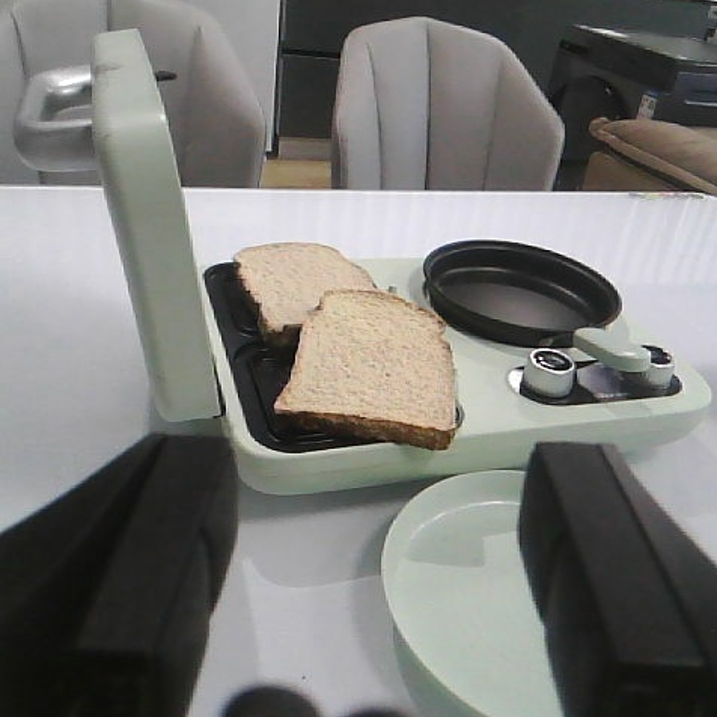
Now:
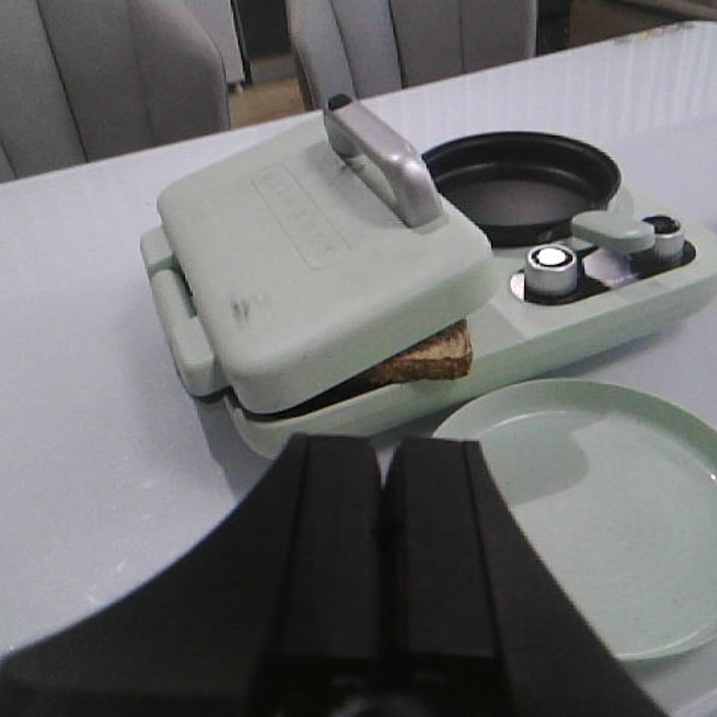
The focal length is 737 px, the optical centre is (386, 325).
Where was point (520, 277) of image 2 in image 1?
[518, 373]
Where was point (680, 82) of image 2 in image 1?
[683, 241]
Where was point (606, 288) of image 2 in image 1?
[596, 400]
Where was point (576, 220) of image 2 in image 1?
[579, 333]
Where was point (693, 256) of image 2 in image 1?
[679, 390]
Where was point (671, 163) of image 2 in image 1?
[665, 309]
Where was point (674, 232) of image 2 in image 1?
[665, 364]
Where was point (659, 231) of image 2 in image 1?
[652, 359]
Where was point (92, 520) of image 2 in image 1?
hidden
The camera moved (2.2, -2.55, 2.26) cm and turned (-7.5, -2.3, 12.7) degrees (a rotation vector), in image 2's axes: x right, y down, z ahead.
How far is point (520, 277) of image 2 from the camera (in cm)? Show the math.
In image 1: (518, 373)
Lens distortion: small
With the camera's turn undone = (518, 373) rotated by (7.5, 2.3, -12.7) degrees = (546, 243)
Parallax in y = 243 - 277 = -34 px
Pixels from centre = 243 - 325 = -82 px
Depth = (focal length · move down - pixels from centre · move ahead) / parallax = (737 · (-2.55) - (-82) · 2.26) / (-34) = (-1879.35 - (-185.32)) / (-34) = -1694.03 / (-34) = 49.8 cm
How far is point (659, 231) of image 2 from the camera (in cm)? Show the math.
In image 1: (652, 359)
Lens distortion: small
With the camera's turn undone = (652, 359) rotated by (7.5, 2.3, -12.7) degrees = (678, 199)
Parallax in y = 199 - 231 = -32 px
Pixels from centre = 199 - 325 = -126 px
Depth = (focal length · move down - pixels from centre · move ahead) / parallax = (737 · (-2.55) - (-126) · 2.26) / (-32) = (-1879.35 - (-284.76)) / (-32) = -1594.59 / (-32) = 49.8 cm
